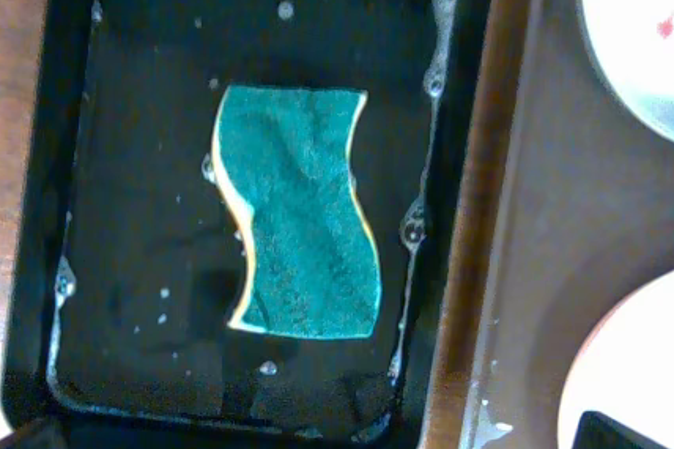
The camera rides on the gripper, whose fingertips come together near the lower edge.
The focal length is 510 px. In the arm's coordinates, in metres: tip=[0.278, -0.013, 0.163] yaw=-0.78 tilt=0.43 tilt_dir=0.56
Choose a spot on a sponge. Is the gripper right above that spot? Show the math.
Sponge: pixel (296, 211)
Where the gripper would land: (289, 317)
Error right in the image ≈ 0.004 m
Error up in the image ≈ 0.052 m
Image right, in the arm's axes = (cos(yaw), sin(yaw)) = (cos(-0.78), sin(-0.78)) = (0.711, -0.703)
Image up, in the arm's axes = (-sin(yaw), cos(yaw)) = (0.703, 0.711)
Move = error right * image right + error up * image up = 0.004 * (0.711, -0.703) + 0.052 * (0.703, 0.711) = (0.039, 0.034) m
Goal = tip + move = (0.278, -0.013) + (0.039, 0.034) = (0.317, 0.021) m
Length of the move = sqrt(0.039^2 + 0.034^2) = 0.052 m
Lined up (within 0.02 m)? 0.052 >= 0.02, so no
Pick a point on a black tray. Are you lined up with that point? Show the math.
Black tray: pixel (134, 348)
Where the gripper would land: (289, 317)
Error right in the image ≈ -0.078 m
Error up in the image ≈ -0.018 m
Image right, in the arm's axes = (cos(yaw), sin(yaw)) = (cos(-0.78), sin(-0.78)) = (0.711, -0.703)
Image up, in the arm's axes = (-sin(yaw), cos(yaw)) = (0.703, 0.711)
Move = error right * image right + error up * image up = -0.078 * (0.711, -0.703) + (-0.018) * (0.703, 0.711) = (-0.068, 0.042) m
Goal = tip + move = (0.278, -0.013) + (-0.068, 0.042) = (0.210, 0.029) m
Length of the move = sqrt((-0.068)^2 + 0.042^2) = 0.080 m
Lined up (within 0.02 m)? 0.080 >= 0.02, so no
